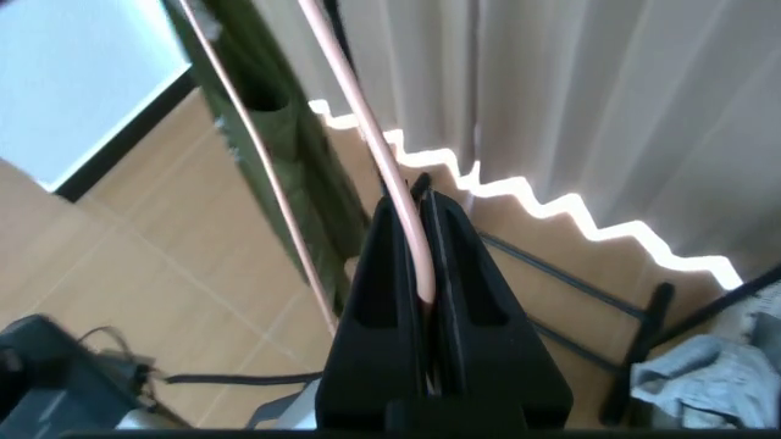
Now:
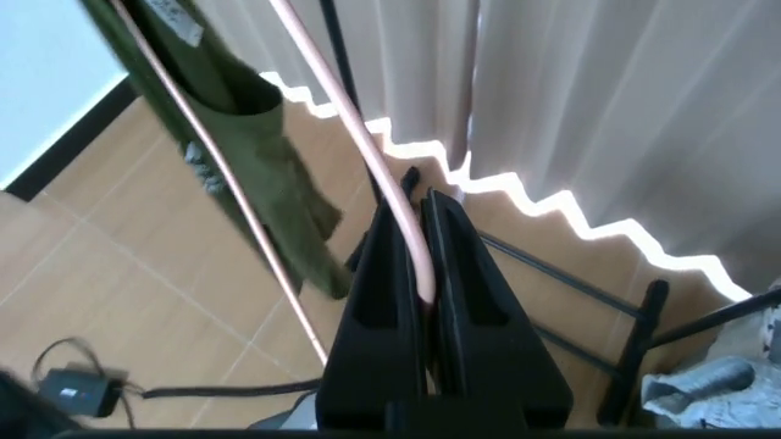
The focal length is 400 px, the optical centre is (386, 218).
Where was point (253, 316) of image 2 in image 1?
[270, 310]
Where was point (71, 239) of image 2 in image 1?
[109, 237]
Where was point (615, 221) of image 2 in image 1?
[622, 222]
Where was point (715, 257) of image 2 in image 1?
[724, 258]
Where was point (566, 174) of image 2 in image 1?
[572, 177]
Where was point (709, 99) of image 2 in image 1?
[698, 99]
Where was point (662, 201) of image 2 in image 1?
[665, 203]
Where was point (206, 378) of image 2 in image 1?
[225, 367]
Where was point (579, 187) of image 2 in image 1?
[585, 189]
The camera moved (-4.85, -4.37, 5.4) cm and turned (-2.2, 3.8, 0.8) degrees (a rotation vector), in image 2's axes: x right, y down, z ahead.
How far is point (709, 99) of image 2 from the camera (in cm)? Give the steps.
In image 1: (698, 99)
Lens distortion: small
Corrected for the turn = (698, 99) rotated by (2.2, -3.8, -0.8) degrees = (659, 84)
Shift in x = 659 - 709 = -50 px
Pixels from centre = 659 - 386 = 273 px
Depth = (focal length × move right - pixels from centre × move ahead) / shift = (400 × (-4.85) - 273 × 5.4) / (-50) = (-1940 - 1474.2) / (-50) = -3414.2 / (-50) = 68.3 cm
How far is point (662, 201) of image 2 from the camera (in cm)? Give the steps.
In image 1: (665, 203)
Lens distortion: small
Corrected for the turn = (665, 203) rotated by (2.2, -3.8, -0.8) degrees = (628, 185)
Shift in x = 628 - 662 = -34 px
Pixels from centre = 628 - 386 = 242 px
Depth = (focal length × move right - pixels from centre × move ahead) / shift = (400 × (-4.85) - 242 × 5.4) / (-34) = (-1940 - 1306.8) / (-34) = -3246.8 / (-34) = 95.5 cm
